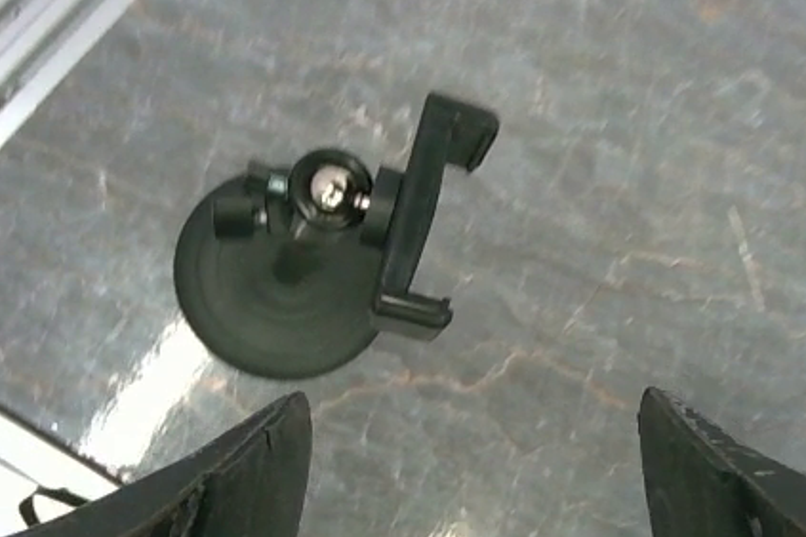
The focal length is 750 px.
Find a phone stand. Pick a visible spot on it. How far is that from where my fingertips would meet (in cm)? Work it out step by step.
Where the fingertips would meet: pixel (475, 412), depth: about 14.9 cm
Phone stand: pixel (296, 258), depth: about 37.8 cm
Forward = object depth - fingertip depth = 37.8 - 14.9 = 22.9 cm
Right of the fingertips: about -9.3 cm
Down from the fingertips: about -4.9 cm
Total distance = sqrt(forward^2 + right^2 + down^2) = sqrt(22.9^2 + (-9.3)^2 + (-4.9)^2) = 25.2 cm
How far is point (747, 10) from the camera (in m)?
0.50
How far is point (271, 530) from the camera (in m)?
0.12
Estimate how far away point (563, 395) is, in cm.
43.7
